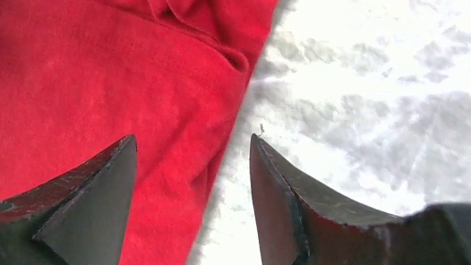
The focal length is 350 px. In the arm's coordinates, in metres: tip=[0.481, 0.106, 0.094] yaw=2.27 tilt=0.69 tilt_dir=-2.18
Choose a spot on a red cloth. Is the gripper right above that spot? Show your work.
Red cloth: at (88, 17)
Where the gripper would land: (216, 112)
Gap right in the image ≈ -0.079 m
Gap up in the image ≈ 0.054 m
Image right, in the arm's axes = (cos(yaw), sin(yaw)) = (cos(2.27), sin(2.27)) = (-0.644, 0.765)
Image up, in the arm's axes = (-sin(yaw), cos(yaw)) = (-0.765, -0.644)
Move = gap right × image right + gap up × image up = -0.079 × (-0.644, 0.765) + 0.054 × (-0.765, -0.644) = (0.010, -0.095) m
Target = tip + move = (0.481, 0.106) + (0.010, -0.095) = (0.491, 0.011) m
Distance to move = √(0.010² + (-0.095)²) = 0.096 m
Lined up (within 0.02 m)? 0.096 ≥ 0.02, so no
